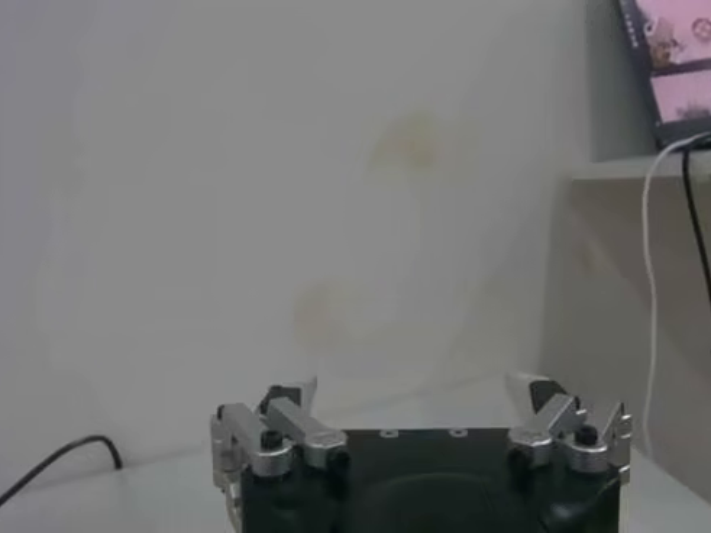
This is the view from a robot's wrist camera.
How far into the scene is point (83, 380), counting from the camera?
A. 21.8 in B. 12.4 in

A. 21.8 in

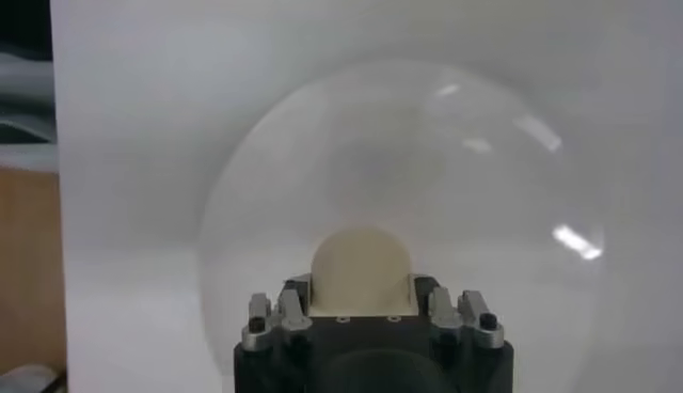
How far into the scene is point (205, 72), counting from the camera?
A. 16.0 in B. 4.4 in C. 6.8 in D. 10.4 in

D. 10.4 in

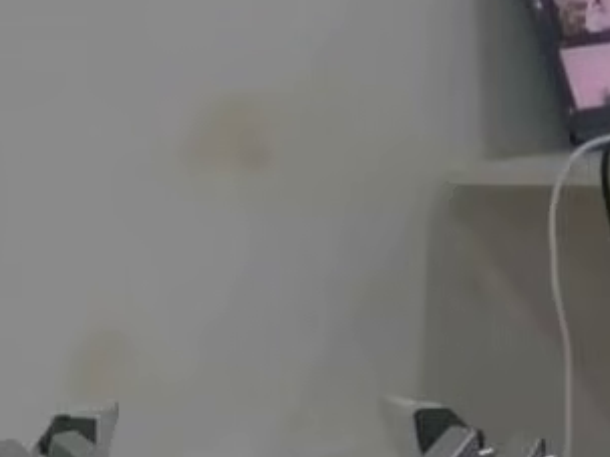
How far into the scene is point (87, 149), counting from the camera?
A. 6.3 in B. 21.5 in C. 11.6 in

B. 21.5 in

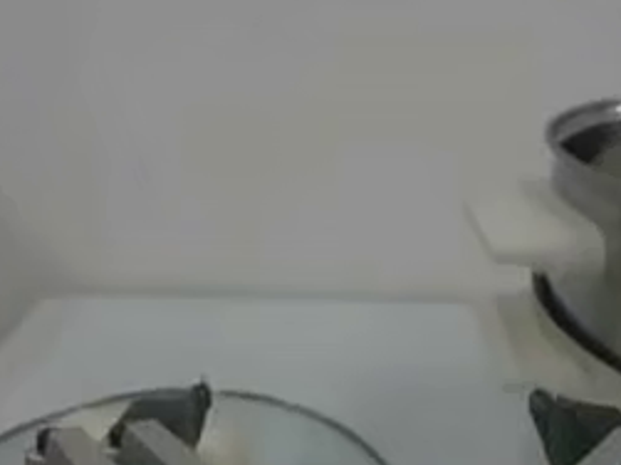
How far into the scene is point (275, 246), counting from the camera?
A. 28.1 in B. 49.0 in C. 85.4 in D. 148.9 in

A. 28.1 in

